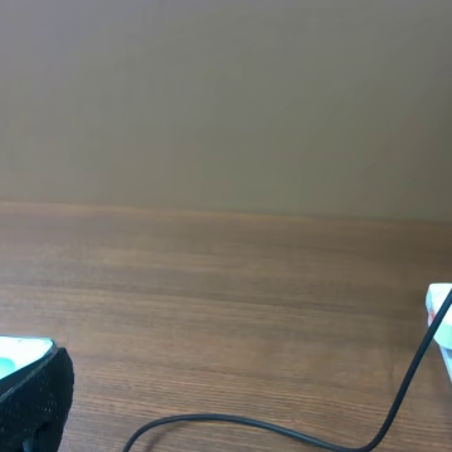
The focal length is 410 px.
1. Measure the gap from the fingertips to the phone at pixel <6, 353>.
I'd put it at 35.2 centimeters.
